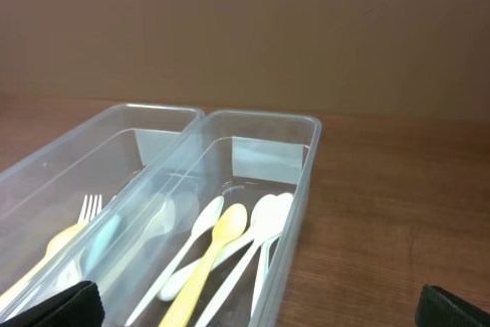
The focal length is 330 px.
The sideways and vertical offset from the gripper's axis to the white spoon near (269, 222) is 0.4 inches right and 4.3 inches down.
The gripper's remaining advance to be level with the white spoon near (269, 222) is 8.5 inches.
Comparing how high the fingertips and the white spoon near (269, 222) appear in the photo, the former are lower.
